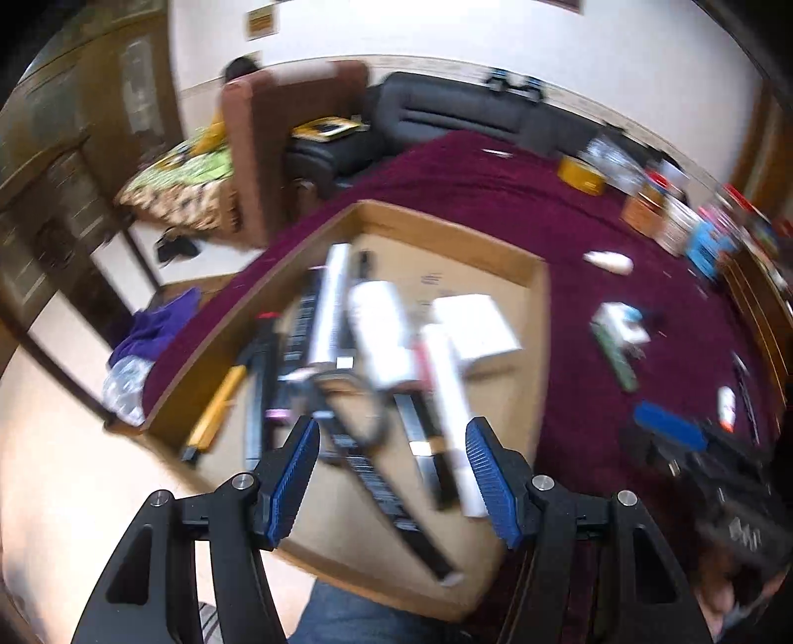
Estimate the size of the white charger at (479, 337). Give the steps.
Real size ≈ 6.4 cm
Edges: (458, 295), (496, 370)
Size in the image = sqrt((496 - 458)^2 + (370 - 295)^2) = 84 px
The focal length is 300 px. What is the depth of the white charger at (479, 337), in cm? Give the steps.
Depth = focal length * real size / size in the image = 300 * 6.4 / 84 = 22.9 cm
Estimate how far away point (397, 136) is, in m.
1.334
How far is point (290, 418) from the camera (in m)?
0.172
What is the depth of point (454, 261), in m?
0.307
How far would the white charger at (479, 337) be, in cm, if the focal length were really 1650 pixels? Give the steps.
Depth = focal length * real size / size in the image = 1650 * 6.4 / 84 = 125.7 cm
